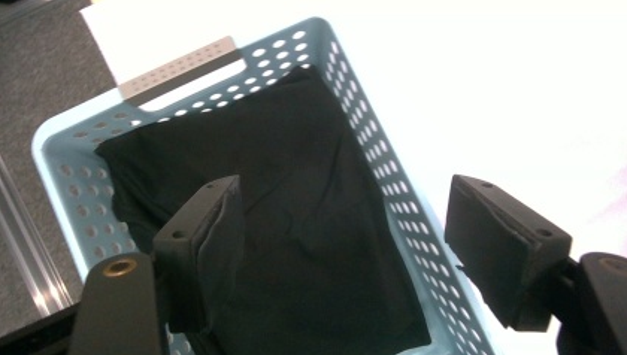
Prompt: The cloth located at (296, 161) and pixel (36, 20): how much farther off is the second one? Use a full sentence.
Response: Relative to the camera, pixel (36, 20) is deeper than the cloth located at (296, 161) by 71.4 centimetres.

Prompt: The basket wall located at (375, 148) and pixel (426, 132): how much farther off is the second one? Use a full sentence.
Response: Relative to the camera, pixel (426, 132) is deeper than the basket wall located at (375, 148) by 5.6 centimetres.

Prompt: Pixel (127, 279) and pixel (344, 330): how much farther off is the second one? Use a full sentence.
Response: Relative to the camera, pixel (344, 330) is deeper than pixel (127, 279) by 19.2 centimetres.

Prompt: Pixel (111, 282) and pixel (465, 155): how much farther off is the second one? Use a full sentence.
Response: Relative to the camera, pixel (465, 155) is deeper than pixel (111, 282) by 22.6 centimetres.

